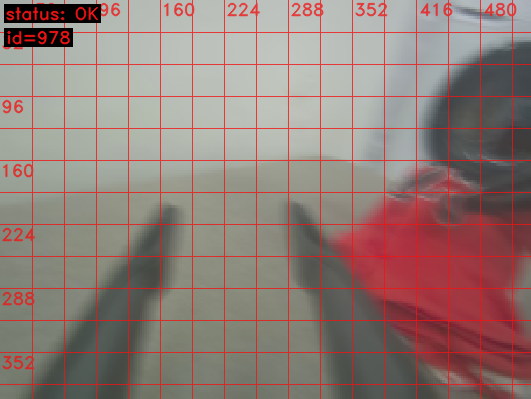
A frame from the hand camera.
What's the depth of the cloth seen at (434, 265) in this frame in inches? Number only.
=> 10.5
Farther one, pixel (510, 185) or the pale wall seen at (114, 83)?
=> pale wall seen at (114, 83)
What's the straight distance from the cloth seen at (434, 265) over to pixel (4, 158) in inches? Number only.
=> 24.8
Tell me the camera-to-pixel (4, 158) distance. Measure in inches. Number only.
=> 16.3
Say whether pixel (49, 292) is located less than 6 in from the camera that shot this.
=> nope
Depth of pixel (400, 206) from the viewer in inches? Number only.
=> 12.7
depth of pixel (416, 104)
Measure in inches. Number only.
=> 42.5
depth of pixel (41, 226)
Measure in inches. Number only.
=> 10.7
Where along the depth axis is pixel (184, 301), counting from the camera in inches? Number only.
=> 8.7
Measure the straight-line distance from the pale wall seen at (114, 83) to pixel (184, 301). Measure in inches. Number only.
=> 17.4
